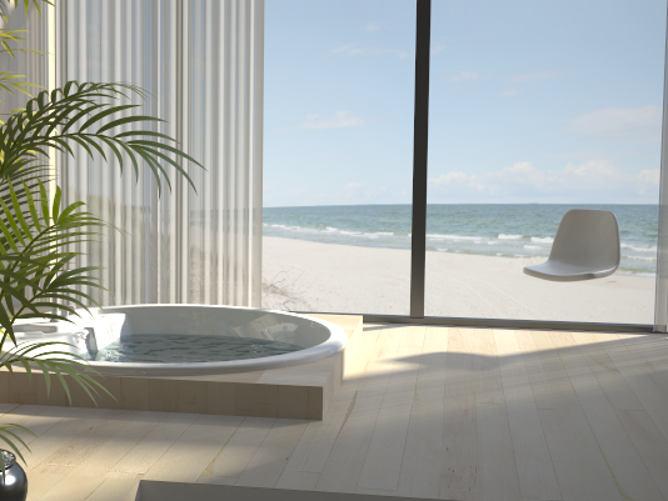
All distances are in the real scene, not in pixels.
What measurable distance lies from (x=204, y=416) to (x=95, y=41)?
2.87 meters

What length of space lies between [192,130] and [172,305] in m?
1.04

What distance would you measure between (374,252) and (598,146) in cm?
351

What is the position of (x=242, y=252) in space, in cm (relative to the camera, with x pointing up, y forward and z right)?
(-1, 614, -51)

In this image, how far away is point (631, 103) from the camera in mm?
15727

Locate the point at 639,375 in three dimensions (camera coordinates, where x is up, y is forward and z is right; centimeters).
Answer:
(-55, 494, 133)

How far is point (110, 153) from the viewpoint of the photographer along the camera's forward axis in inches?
243

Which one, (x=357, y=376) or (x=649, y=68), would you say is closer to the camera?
(x=357, y=376)

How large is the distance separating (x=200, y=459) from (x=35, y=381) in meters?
0.96

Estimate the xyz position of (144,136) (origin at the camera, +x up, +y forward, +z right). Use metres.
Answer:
(0.63, 6.08, -1.05)

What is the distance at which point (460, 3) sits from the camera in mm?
16009

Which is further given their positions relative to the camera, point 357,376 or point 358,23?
point 358,23

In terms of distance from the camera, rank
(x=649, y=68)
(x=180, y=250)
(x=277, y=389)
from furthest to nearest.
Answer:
1. (x=649, y=68)
2. (x=180, y=250)
3. (x=277, y=389)

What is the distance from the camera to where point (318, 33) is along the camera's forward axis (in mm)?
16034

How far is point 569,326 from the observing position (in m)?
6.05

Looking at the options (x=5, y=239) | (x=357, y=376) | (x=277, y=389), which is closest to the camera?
(x=5, y=239)

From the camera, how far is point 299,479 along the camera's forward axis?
10.9 ft

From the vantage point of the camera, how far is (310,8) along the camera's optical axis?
16.0m

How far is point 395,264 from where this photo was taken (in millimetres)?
16427

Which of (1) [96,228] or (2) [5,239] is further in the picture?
(1) [96,228]

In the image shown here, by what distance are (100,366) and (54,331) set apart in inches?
36.6

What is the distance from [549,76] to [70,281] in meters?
13.9

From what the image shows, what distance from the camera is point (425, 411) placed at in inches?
165
